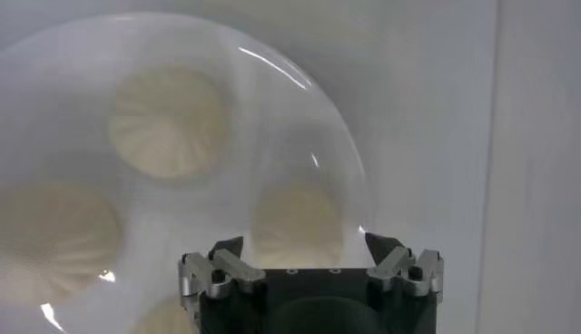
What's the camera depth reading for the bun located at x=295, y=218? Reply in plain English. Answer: It's about 26.0 cm away.
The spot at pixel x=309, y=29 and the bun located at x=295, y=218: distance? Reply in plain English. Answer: Approximately 16.9 cm.
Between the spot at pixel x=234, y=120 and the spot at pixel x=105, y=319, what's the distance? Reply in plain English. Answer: Close to 17.6 cm.
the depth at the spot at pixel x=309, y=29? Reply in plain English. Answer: About 26.9 cm.
